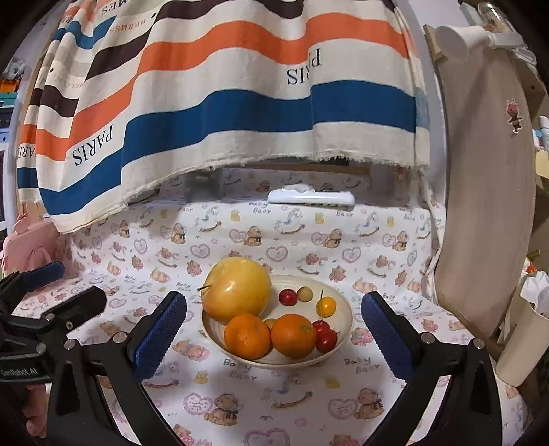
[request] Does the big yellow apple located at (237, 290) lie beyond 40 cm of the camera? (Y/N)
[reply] N
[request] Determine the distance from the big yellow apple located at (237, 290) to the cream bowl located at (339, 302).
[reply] 14.7 cm
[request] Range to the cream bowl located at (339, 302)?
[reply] 27.5 cm
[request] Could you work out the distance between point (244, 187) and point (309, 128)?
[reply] 18.3 cm
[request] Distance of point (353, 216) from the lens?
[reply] 32.5 cm
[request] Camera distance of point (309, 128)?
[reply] 32.7 cm
